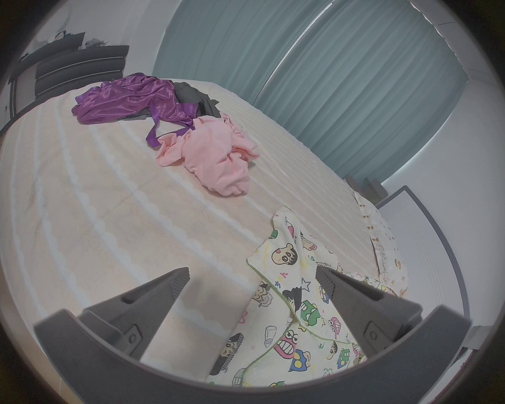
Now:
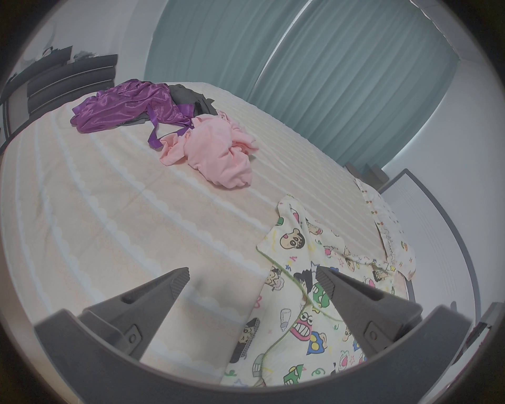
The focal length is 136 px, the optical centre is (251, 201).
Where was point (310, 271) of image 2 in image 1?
[300, 289]
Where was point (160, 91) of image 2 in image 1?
[164, 87]
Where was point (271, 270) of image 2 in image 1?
[260, 285]
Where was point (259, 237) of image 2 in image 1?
[251, 250]
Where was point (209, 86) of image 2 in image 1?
[216, 87]
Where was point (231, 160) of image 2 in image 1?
[228, 167]
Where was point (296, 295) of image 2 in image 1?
[283, 312]
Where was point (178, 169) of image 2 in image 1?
[174, 171]
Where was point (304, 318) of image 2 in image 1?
[290, 336]
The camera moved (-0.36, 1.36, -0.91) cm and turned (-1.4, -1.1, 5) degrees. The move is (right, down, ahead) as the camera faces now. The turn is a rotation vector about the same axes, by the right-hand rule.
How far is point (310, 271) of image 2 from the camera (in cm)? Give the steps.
Same point in image 1: (300, 289)
Lens distortion: too large to triangulate
Estimated depth ≈ 21.3 cm
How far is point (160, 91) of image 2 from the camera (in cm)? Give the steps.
Same point in image 1: (164, 87)
Lens distortion: too large to triangulate
Estimated depth ≈ 27.6 cm
